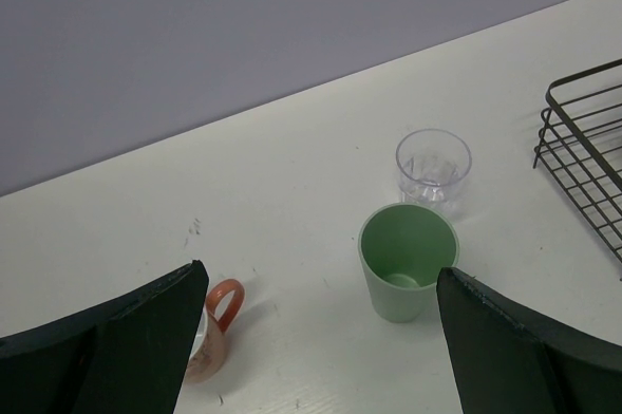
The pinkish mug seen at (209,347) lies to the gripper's left.
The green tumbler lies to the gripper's right.
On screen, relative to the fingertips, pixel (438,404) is lower.
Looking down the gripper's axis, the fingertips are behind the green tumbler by 175 mm.
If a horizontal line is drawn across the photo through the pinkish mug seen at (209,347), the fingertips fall above it.
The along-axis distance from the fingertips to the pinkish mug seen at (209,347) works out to 68 mm.
